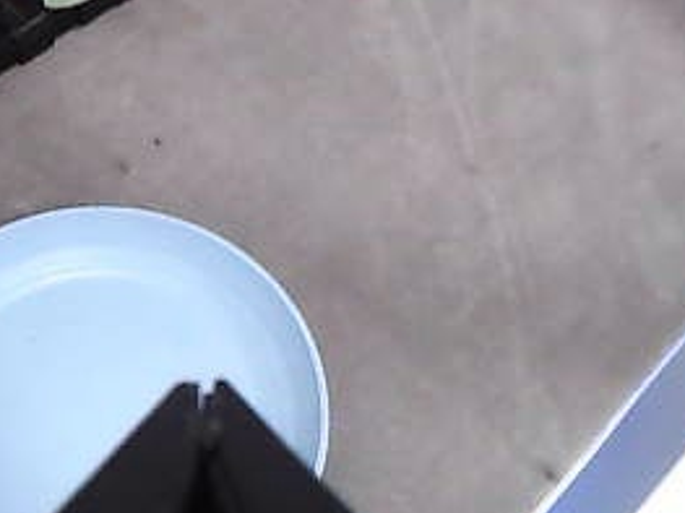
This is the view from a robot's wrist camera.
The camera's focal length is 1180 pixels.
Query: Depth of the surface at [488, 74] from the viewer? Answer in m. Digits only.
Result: 0.664
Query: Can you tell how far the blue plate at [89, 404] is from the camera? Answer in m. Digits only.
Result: 0.525
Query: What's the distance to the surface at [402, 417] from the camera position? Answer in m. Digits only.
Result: 0.552
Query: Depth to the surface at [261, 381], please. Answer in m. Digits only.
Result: 0.544
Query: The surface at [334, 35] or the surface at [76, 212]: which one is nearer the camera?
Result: surface at [76, 212]
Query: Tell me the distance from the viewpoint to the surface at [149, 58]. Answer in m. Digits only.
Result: 0.634
